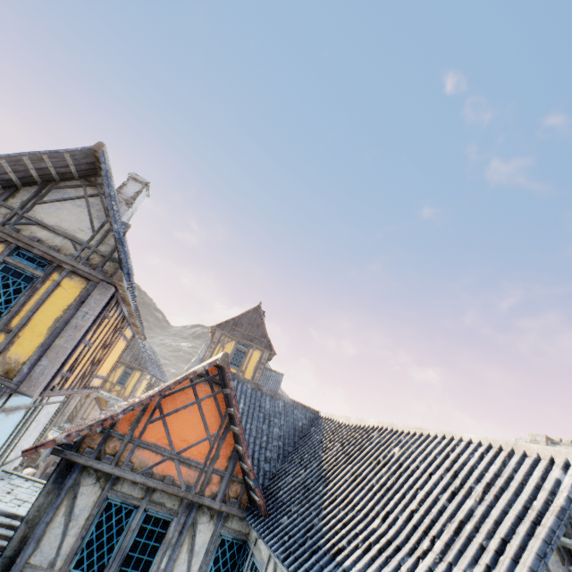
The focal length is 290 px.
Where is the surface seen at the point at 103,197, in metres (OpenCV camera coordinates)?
(-5.32, -2.56, 8.32)

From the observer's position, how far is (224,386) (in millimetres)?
7207

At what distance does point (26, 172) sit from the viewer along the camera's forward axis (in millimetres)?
7336

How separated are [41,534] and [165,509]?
2.27 metres

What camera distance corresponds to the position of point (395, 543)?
416 centimetres

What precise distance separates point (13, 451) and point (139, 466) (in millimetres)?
5957

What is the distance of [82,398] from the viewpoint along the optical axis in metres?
25.2

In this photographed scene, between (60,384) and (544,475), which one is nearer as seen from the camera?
(544,475)

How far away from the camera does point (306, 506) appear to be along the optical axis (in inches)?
233

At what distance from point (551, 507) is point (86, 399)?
30879mm

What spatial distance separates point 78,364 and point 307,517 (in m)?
7.26

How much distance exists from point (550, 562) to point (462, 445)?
1.70 meters

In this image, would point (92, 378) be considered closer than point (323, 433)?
No

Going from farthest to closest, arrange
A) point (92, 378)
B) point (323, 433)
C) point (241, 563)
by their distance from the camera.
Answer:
point (92, 378)
point (323, 433)
point (241, 563)

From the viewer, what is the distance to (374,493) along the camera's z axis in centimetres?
536

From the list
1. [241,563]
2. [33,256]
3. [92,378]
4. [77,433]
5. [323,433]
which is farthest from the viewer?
[92,378]

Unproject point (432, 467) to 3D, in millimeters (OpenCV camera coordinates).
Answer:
(2658, 3309, 5203)

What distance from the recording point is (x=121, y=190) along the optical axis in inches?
466

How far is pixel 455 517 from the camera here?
4.14 m

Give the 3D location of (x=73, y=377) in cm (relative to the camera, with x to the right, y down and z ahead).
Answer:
(-629, 272, 848)

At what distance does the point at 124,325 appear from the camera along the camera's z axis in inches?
437

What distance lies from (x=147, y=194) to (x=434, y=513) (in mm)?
14227

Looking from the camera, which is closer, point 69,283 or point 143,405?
point 143,405
